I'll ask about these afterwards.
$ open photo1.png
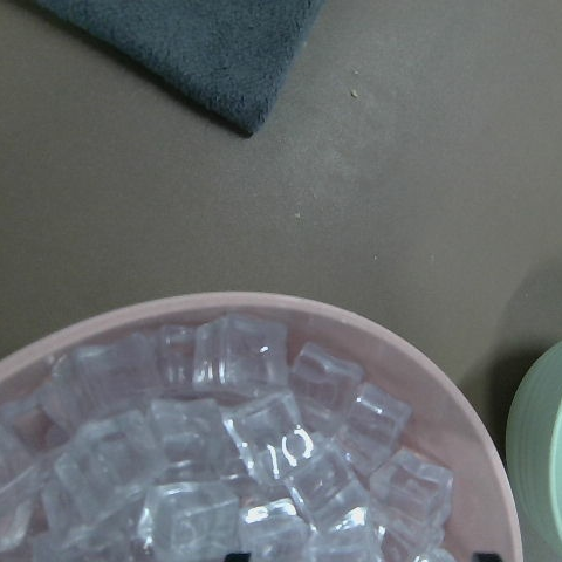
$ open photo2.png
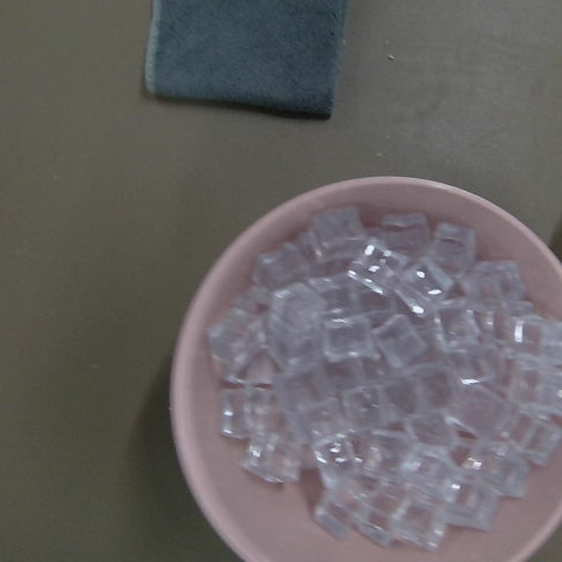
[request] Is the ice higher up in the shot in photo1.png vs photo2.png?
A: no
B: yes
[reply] A: no
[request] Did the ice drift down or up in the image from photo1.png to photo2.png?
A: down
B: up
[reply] B: up
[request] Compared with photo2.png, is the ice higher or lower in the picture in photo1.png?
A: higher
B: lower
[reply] B: lower
